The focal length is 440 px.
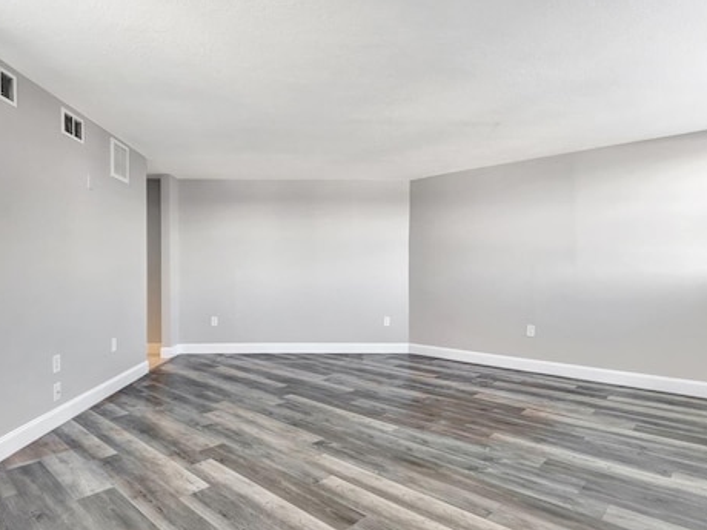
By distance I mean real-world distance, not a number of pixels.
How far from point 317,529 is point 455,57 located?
245 centimetres

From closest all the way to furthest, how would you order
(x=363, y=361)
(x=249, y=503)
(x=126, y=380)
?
(x=249, y=503), (x=126, y=380), (x=363, y=361)

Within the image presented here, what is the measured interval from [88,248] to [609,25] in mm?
3549

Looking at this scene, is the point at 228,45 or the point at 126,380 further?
the point at 126,380

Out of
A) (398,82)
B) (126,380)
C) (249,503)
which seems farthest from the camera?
(126,380)

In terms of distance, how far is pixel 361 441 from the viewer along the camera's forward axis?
110 inches

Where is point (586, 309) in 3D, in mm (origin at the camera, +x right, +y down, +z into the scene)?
(2298, 449, 4522)

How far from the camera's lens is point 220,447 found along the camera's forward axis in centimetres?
261

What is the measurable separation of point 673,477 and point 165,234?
5248 millimetres

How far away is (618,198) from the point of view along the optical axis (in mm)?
4342

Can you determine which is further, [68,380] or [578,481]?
[68,380]

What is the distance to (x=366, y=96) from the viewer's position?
299 centimetres

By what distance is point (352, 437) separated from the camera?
286 centimetres

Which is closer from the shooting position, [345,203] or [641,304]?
[641,304]

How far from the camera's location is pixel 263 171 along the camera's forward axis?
519cm

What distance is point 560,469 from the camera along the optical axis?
247cm

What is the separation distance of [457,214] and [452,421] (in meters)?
2.87

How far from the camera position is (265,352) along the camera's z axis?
557 centimetres

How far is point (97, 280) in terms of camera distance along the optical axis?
132 inches

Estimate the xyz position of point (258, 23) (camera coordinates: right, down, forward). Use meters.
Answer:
(-0.46, -1.14, 2.07)

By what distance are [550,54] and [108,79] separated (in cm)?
257

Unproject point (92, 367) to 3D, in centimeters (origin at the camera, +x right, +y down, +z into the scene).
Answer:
(-207, 82, 331)

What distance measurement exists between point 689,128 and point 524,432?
289 cm
